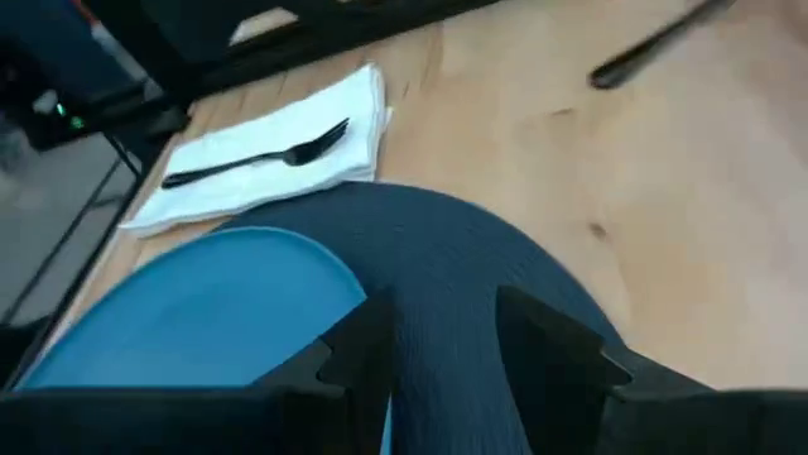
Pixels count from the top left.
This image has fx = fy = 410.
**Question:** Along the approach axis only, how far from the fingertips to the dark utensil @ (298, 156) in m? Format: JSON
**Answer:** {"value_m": 0.227}

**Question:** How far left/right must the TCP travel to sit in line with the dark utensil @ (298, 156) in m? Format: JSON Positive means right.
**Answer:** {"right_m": -0.094}

